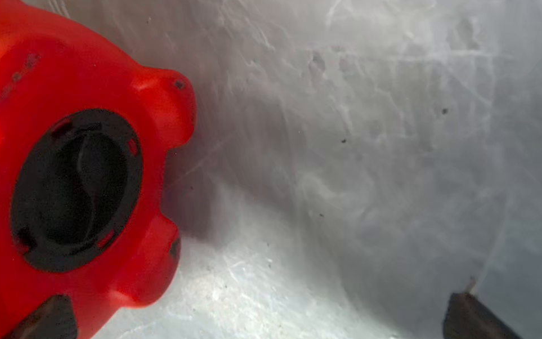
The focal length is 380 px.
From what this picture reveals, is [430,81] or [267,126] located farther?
[267,126]

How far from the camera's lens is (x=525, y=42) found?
119 mm

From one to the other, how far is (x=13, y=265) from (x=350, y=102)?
0.363ft

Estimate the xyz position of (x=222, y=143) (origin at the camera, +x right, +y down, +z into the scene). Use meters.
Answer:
(-0.020, -0.011, 0.157)

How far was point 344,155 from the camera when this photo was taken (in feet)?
0.461

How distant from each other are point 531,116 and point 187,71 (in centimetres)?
12.8

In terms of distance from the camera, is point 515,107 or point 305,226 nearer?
point 515,107

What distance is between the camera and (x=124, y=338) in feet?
0.581

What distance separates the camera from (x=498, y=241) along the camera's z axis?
0.412 ft

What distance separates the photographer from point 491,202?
0.126 meters

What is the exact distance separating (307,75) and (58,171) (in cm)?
8.9

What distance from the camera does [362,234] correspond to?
140 mm

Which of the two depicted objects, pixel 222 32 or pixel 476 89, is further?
pixel 222 32

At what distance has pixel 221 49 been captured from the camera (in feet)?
0.510

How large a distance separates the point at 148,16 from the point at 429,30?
0.399 ft

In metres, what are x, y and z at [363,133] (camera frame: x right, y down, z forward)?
(0.033, -0.013, 0.138)

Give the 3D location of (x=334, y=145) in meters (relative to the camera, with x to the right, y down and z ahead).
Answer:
(0.023, -0.009, 0.141)

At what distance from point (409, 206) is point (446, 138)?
0.025 m

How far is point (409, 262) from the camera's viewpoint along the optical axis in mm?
135

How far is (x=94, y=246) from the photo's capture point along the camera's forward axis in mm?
116

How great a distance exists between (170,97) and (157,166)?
24mm
